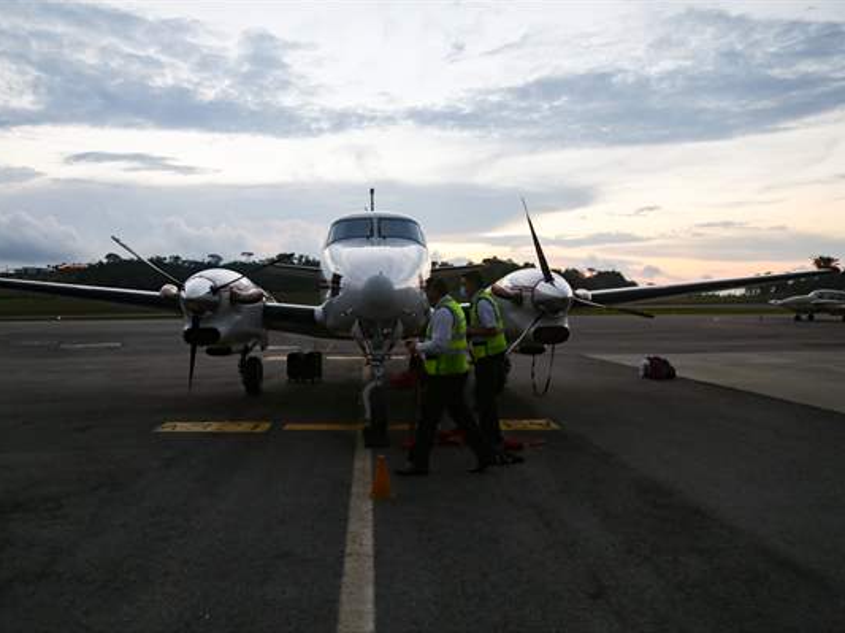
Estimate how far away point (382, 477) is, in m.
5.738
